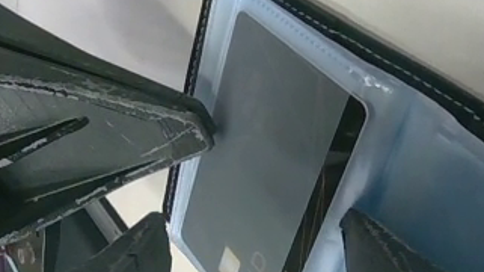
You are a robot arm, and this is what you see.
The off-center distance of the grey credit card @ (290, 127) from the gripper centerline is 0.8 cm to the right.
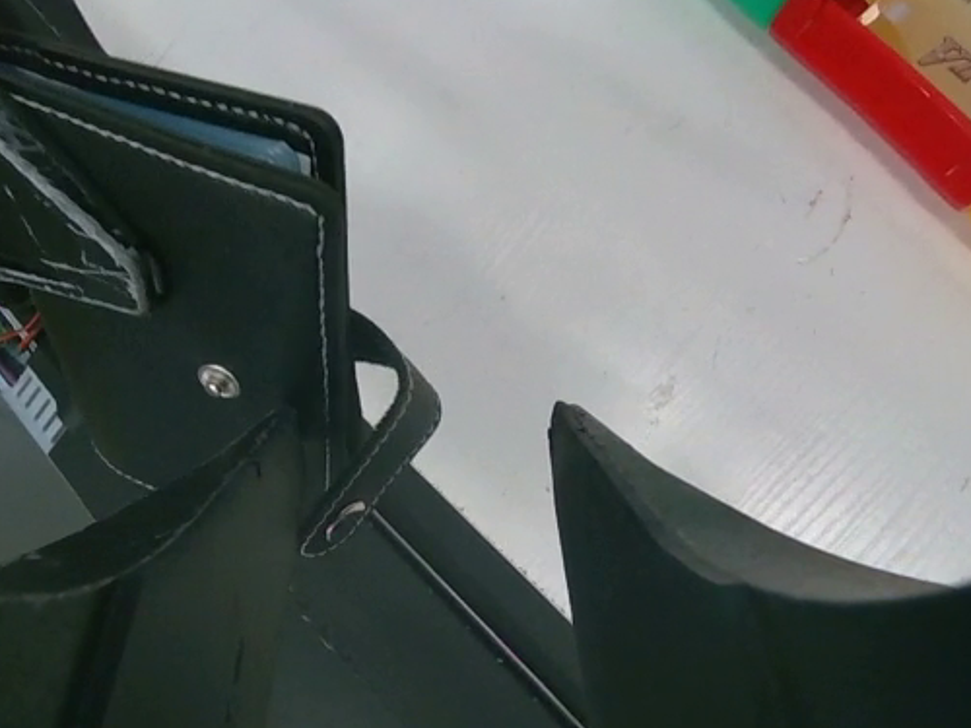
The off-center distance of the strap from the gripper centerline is 0.3 cm to the left.
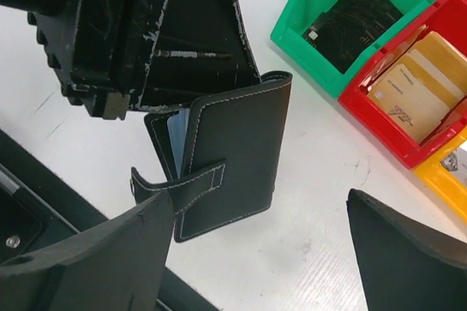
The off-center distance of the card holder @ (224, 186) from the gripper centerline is 2.2 cm to the left.
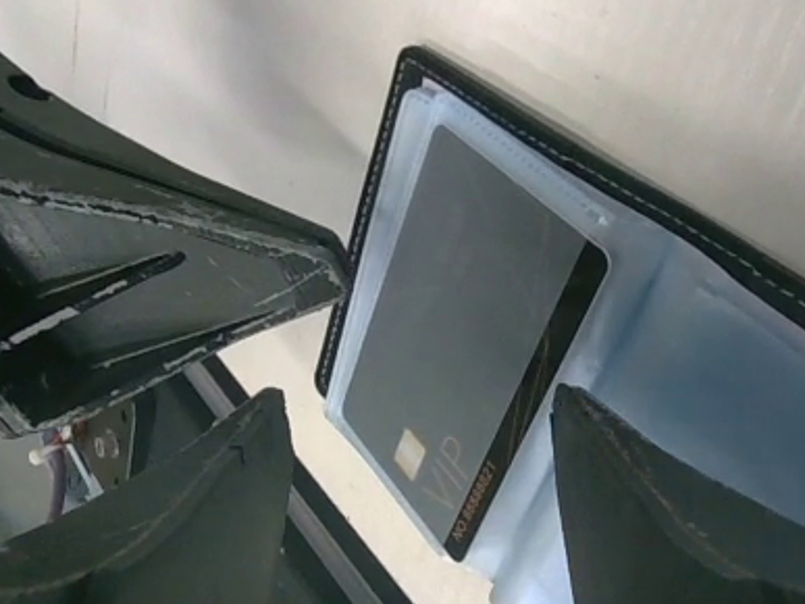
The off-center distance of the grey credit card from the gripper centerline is 1.4 cm to the right.
